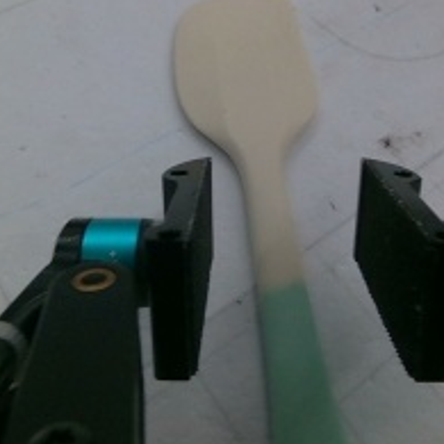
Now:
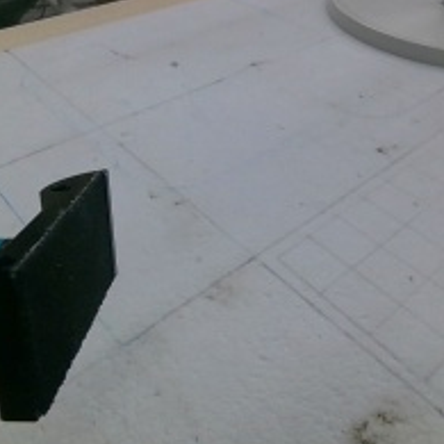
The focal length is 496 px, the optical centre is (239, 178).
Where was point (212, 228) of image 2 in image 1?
hidden
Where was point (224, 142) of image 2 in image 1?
[96, 106]
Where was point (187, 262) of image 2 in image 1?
out of view
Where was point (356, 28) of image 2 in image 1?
out of view
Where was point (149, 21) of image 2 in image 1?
out of view
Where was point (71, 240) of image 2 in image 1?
on the gripper
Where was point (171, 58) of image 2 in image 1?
out of view
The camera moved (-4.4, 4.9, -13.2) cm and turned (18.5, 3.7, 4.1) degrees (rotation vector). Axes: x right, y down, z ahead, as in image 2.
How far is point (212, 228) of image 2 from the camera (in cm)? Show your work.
Match in image 1: hidden, so can't triangulate
Depth by eye: about 21.9 cm
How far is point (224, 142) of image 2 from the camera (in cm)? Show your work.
Match in image 1: (96, 106)
Lens distortion: small
Corrected for the turn = (96, 106) rotated by (-18.5, -3.7, -4.1) degrees = (60, 280)
Disparity in x = 60 - 224 = -164 px
Pixels from centre = 60 - 239 = -179 px
Depth = (focal length * move right - pixels from centre * move ahead) / disparity = (496 * (-4.4) - (-179) * (-13.2)) / (-164) = (-2182.4 - 2362.8) / (-164) = -4545.2 / (-164) = 27.7 cm
